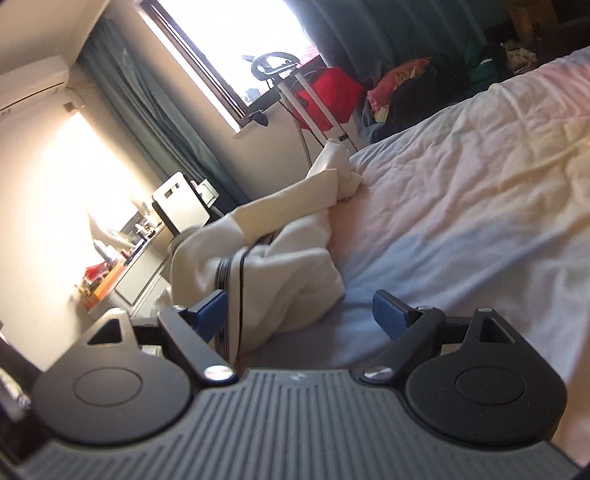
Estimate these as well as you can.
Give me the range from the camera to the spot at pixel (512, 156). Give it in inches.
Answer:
Depth: 12.9 inches.
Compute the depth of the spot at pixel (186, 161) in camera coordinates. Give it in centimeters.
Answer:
The camera is 186.7 centimeters from the spot at pixel (186, 161).
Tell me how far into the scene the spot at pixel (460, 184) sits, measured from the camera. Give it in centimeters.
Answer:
37.1 centimeters, roughly.
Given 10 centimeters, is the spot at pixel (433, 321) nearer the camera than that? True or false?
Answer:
true
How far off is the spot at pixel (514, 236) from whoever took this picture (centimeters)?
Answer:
Close to 24.6 centimeters.
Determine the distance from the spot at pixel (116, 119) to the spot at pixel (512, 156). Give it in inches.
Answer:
Just about 95.7 inches.
